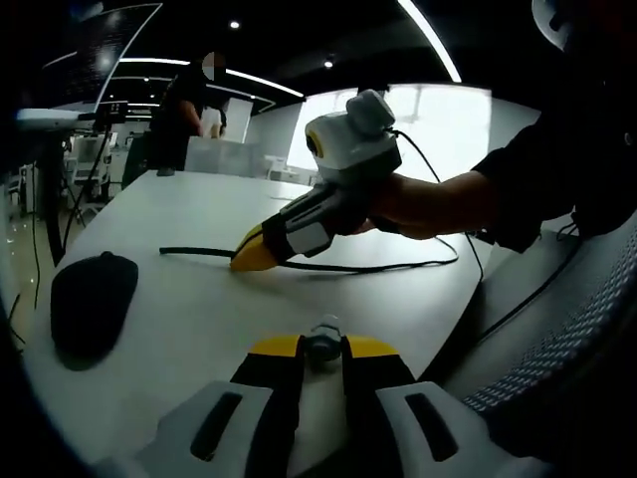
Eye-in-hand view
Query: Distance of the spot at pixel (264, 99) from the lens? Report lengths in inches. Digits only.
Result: 196.1
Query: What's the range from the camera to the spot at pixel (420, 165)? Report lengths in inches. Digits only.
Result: 98.9
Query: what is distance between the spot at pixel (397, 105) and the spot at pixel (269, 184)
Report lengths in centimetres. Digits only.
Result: 289.7
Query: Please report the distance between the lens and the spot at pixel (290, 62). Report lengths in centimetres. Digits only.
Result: 313.5
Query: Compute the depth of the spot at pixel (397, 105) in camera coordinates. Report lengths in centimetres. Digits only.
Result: 267.5
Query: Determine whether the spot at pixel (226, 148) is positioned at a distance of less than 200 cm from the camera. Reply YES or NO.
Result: YES.
